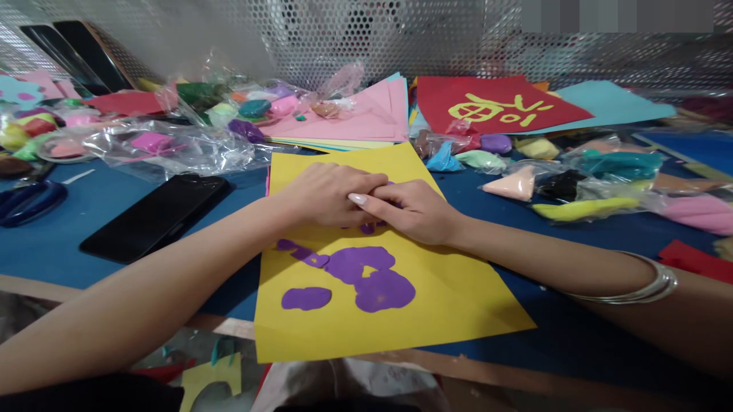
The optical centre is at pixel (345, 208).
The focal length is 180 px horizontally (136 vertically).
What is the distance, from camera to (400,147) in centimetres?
27.9

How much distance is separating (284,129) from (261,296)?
1.158ft

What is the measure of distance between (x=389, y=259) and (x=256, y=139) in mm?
312

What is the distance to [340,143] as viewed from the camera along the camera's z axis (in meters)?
0.304

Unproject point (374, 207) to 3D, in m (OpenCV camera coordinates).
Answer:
(0.023, -0.001, 0.144)

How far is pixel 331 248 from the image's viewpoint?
18.2 cm

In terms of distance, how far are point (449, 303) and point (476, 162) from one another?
0.234m

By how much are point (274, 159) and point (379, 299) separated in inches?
10.12

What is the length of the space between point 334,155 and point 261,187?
0.124 meters

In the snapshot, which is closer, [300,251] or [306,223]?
[306,223]

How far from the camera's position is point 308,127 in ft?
1.127

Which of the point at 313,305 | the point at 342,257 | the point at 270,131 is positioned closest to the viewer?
the point at 313,305

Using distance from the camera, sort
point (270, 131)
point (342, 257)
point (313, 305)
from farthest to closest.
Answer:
point (270, 131) > point (342, 257) > point (313, 305)

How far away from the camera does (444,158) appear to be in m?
0.249

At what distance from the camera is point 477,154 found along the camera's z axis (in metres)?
0.245

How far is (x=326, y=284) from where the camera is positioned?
0.161 meters

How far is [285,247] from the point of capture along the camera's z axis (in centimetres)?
18.5

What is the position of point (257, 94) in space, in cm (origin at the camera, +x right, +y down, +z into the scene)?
(-18.6, -31.6, 38.3)

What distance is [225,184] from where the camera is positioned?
0.244 meters

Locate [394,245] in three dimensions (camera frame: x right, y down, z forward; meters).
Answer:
(0.049, 0.051, 0.184)

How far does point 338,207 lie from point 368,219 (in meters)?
0.032
